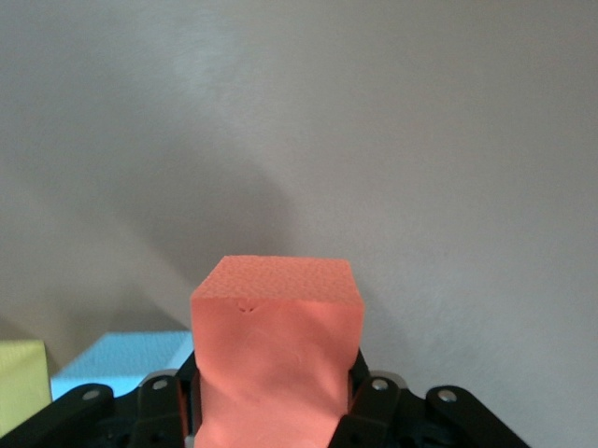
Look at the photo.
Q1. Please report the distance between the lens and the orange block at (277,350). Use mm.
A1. 124

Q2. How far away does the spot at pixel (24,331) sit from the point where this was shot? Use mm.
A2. 249

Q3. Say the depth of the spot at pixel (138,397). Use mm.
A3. 108

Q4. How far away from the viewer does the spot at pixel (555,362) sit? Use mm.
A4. 256

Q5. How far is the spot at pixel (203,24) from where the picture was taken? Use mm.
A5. 226

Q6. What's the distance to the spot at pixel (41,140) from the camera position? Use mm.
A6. 233

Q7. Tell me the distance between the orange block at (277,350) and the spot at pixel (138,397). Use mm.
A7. 45

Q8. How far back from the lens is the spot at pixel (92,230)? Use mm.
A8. 241

